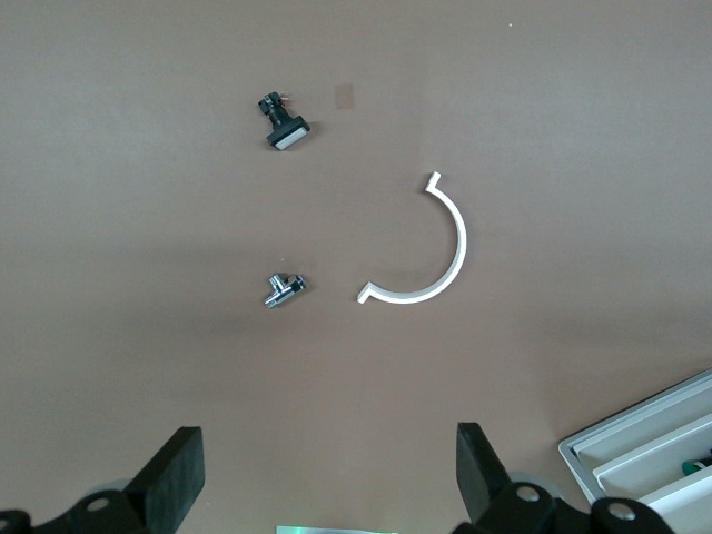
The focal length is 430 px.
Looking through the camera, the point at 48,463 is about 66 cm away.
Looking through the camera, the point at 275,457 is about 64 cm away.
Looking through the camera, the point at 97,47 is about 53 cm away.
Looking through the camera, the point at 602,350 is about 59 cm away.
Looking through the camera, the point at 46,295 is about 60 cm away.
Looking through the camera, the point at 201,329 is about 61 cm away.
